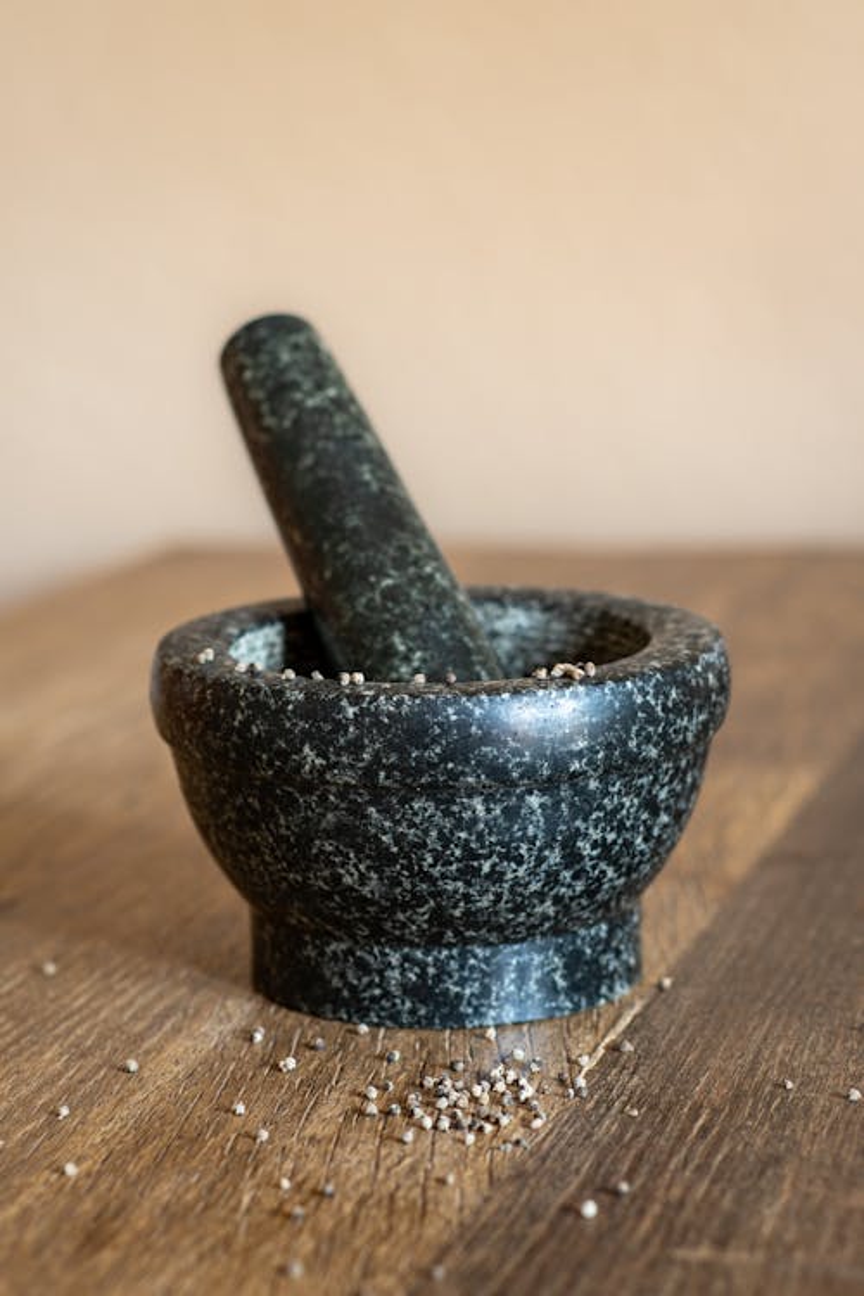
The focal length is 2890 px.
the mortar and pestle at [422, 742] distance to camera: 0.648 m
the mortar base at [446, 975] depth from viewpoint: 0.690 m
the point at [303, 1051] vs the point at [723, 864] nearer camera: The point at [303, 1051]
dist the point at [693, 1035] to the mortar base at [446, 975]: 0.061 m
